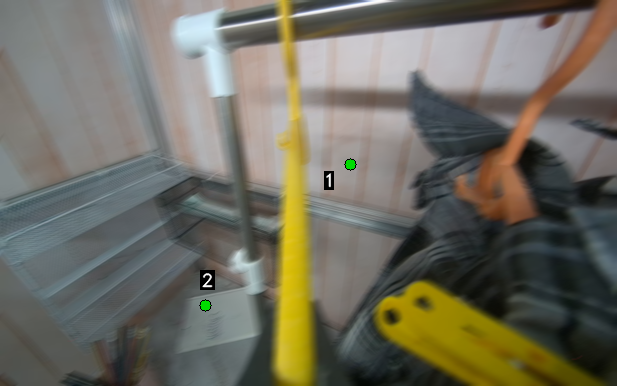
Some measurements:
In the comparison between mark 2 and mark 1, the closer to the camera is mark 1.
